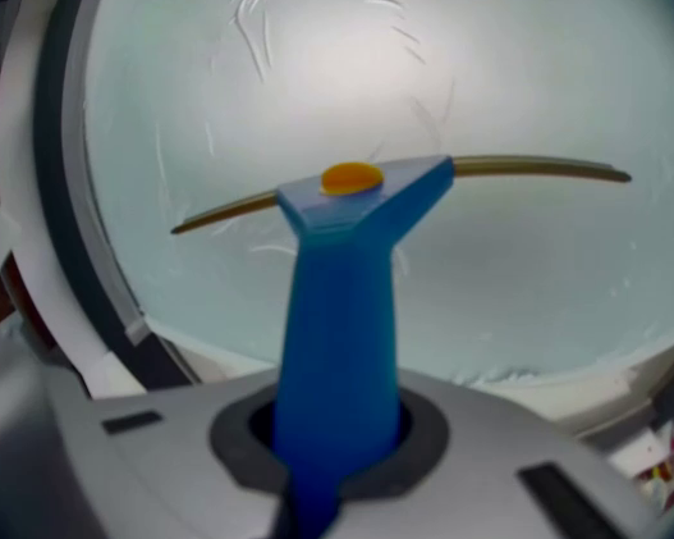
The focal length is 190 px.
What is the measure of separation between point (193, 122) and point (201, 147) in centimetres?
2.5

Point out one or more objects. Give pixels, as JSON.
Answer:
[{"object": "squeegee", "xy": [348, 282]}]

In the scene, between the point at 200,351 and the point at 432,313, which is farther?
the point at 200,351

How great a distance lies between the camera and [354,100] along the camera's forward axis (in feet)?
0.276

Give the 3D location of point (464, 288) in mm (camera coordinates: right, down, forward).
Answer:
(86, 13, 116)

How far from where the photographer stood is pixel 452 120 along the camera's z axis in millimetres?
77

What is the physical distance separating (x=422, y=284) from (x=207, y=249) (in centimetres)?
19.4

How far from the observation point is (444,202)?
0.098 metres

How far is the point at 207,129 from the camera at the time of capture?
0.367 feet

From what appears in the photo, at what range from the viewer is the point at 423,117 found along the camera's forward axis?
3.15 inches

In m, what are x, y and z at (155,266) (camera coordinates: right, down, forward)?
(-0.274, -0.003, 0.225)

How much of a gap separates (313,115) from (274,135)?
0.095 ft

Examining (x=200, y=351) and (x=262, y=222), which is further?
(x=200, y=351)

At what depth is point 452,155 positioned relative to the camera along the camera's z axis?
0.279ft

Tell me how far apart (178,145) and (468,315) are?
0.921ft

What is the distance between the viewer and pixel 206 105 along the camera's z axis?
0.337 ft

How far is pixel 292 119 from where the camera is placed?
9.7 cm

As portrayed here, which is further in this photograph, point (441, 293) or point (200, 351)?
point (200, 351)
